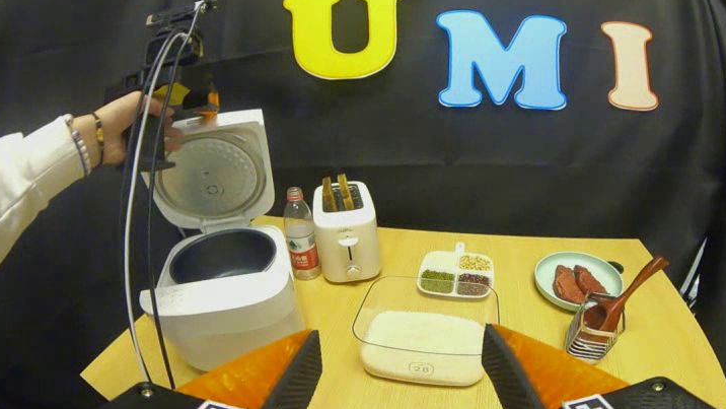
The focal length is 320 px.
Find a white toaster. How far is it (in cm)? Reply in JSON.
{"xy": [348, 225], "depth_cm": 59.2}
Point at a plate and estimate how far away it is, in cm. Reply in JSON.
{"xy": [569, 259], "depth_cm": 66.1}
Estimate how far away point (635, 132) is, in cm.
73.6
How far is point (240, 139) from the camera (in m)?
0.494
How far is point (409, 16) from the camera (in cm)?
72.0
